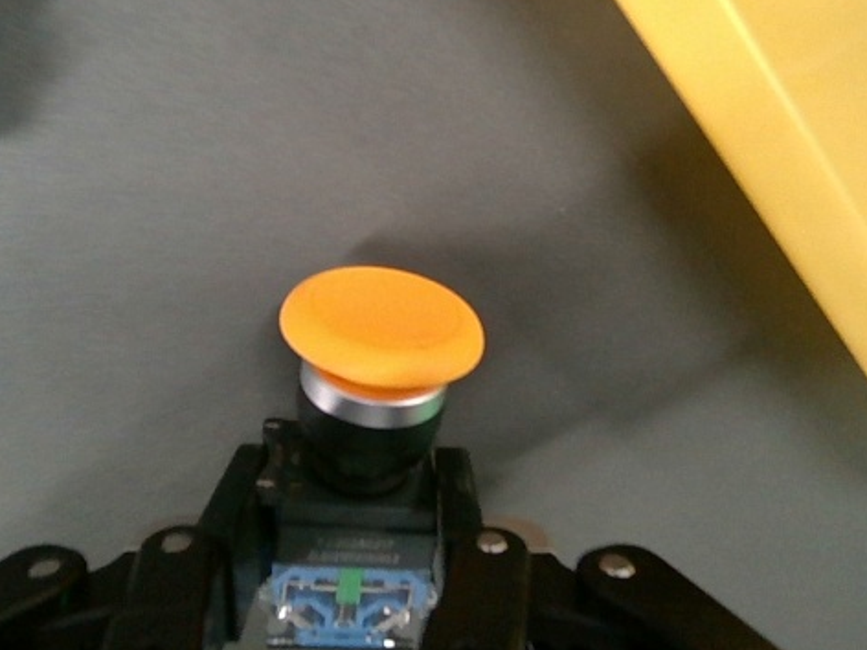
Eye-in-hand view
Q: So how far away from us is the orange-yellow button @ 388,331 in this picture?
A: Around 12.9 cm.
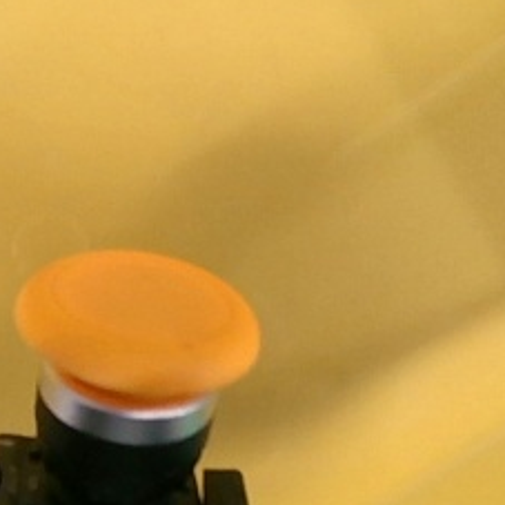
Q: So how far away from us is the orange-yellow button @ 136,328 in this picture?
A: Around 12.7 cm.
